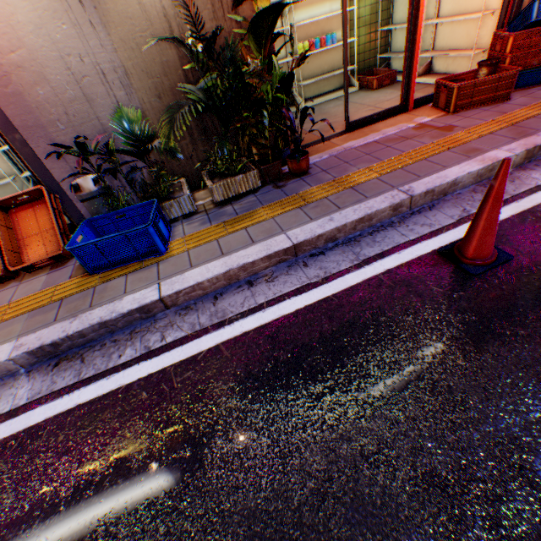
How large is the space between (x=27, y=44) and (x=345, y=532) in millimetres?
4841

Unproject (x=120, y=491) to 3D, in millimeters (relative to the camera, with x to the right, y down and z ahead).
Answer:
(-905, 1333, 1631)

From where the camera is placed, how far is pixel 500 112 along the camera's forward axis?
3.96 metres

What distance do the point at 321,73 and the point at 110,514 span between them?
827 cm

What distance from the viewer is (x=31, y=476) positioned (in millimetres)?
1807

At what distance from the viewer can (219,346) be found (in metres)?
2.25

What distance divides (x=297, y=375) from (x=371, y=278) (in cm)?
111

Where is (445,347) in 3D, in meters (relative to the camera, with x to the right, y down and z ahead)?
(1.19, 0.52, 1.85)

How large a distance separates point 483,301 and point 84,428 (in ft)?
10.2

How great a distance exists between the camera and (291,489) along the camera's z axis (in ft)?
4.80

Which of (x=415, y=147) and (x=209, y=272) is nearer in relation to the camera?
(x=209, y=272)

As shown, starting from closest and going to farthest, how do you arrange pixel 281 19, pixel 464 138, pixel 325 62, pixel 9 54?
pixel 9 54, pixel 464 138, pixel 281 19, pixel 325 62

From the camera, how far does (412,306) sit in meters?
2.13

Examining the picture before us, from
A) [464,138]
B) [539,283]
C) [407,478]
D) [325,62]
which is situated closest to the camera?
[407,478]

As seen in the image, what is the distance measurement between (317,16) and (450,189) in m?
5.56

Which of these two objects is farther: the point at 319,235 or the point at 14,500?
the point at 319,235

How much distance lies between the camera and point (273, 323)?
7.56 ft

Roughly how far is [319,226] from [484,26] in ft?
18.0

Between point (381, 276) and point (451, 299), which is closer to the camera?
point (451, 299)

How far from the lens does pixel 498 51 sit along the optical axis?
14.2 ft

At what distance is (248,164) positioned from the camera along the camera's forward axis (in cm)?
379

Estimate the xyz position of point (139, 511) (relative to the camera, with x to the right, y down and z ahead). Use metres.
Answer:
(-0.75, 1.37, 1.54)

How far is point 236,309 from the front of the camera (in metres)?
2.49
